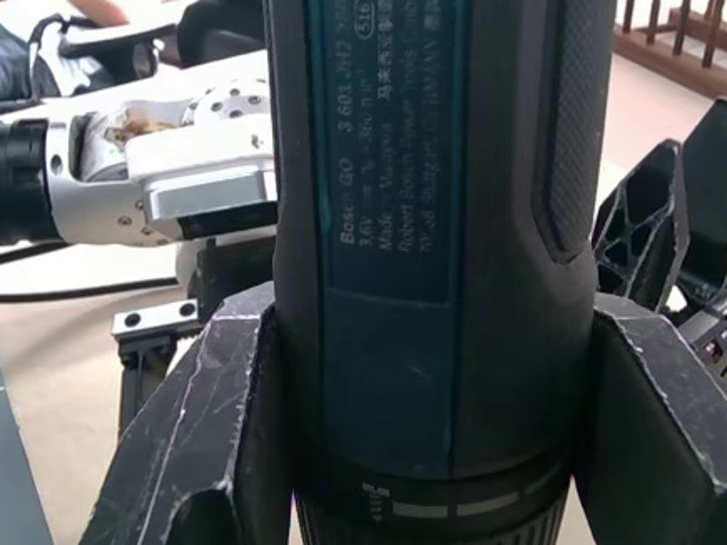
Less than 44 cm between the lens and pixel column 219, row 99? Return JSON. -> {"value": true}
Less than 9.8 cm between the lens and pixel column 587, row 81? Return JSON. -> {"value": true}
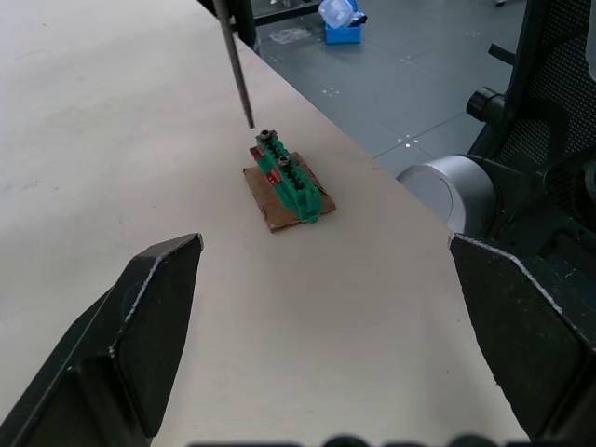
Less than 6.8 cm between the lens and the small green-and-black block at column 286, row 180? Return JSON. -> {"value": false}
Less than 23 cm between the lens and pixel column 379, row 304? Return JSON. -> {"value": true}
